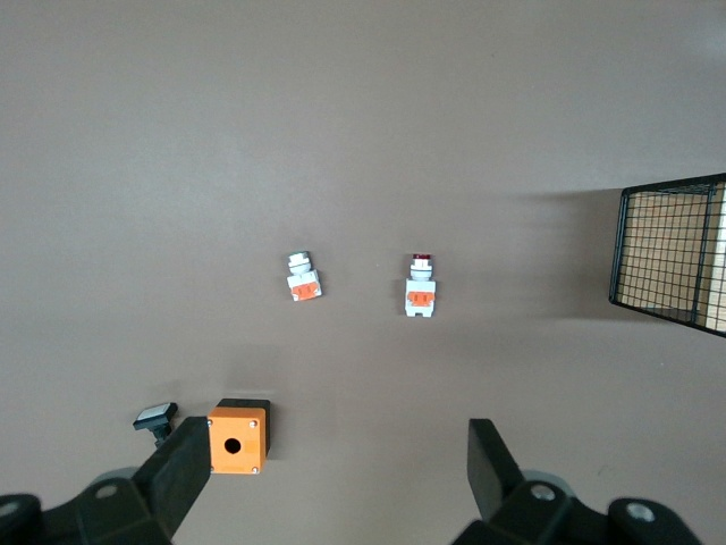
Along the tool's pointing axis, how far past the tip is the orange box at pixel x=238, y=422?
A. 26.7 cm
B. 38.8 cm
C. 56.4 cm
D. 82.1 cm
B.

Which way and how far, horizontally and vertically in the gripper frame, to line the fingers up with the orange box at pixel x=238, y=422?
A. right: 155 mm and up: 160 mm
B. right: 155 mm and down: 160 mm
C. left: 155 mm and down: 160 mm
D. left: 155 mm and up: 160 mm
C.

